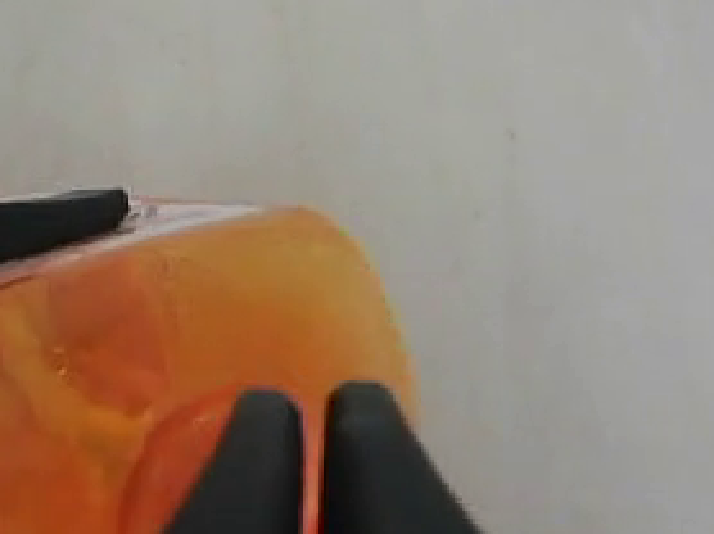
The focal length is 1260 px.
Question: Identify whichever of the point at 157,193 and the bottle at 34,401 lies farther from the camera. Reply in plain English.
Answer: The point at 157,193 sits farther back.

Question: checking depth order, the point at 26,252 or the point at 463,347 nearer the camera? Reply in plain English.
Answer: I'd say the point at 26,252.

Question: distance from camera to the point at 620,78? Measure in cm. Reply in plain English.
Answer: Around 45.7 centimetres.

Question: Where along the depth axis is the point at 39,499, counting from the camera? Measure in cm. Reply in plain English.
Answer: About 18.4 centimetres from the camera.

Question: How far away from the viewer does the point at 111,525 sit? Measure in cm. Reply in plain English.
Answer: That's 18.5 centimetres.

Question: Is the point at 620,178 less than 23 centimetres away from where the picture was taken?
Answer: Nope.

